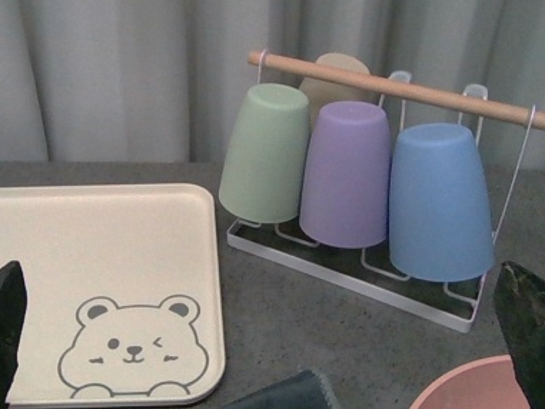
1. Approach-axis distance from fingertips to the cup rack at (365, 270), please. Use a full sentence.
In the gripper's forward direction, the gap from the tips to the cup rack at (365, 270) measures 31.1 centimetres.
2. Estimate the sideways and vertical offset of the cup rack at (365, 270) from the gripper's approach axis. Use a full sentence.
The sideways and vertical offset from the gripper's axis to the cup rack at (365, 270) is 13.7 centimetres to the right and 28.1 centimetres down.
